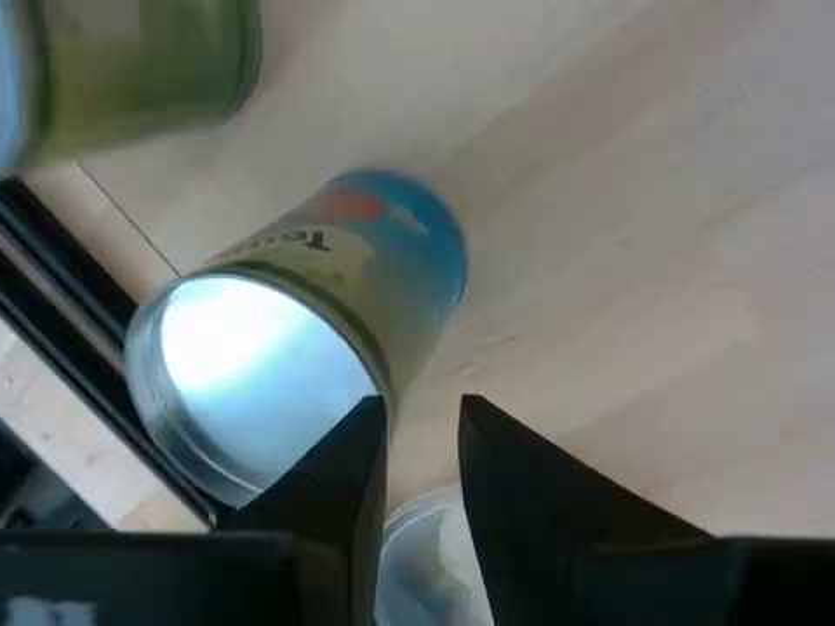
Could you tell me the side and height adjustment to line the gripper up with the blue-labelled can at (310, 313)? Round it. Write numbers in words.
two centimetres to the left and two centimetres up
